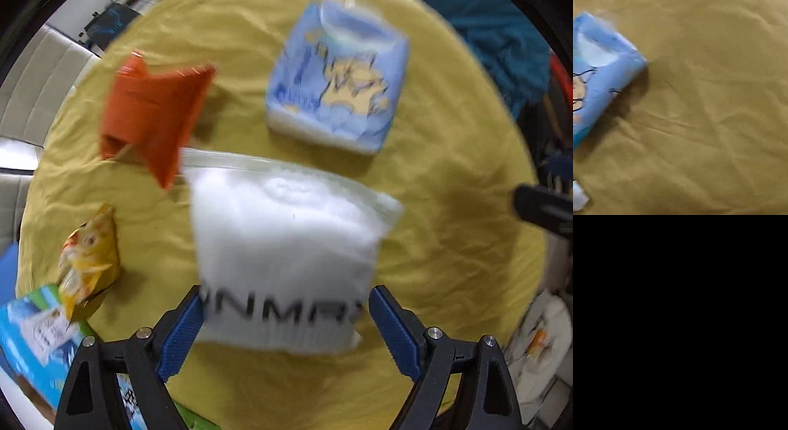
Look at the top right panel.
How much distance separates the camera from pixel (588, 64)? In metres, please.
About 0.163 m from the camera.
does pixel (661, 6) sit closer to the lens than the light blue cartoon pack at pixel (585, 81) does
No.
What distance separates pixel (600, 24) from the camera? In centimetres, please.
About 16.4 cm from the camera.
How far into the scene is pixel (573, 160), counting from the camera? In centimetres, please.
It's about 18.7 cm away.
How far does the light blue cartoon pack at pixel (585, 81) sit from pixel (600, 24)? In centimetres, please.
They're about 4.4 cm apart.
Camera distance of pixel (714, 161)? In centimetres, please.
Looks like 16.2 cm.
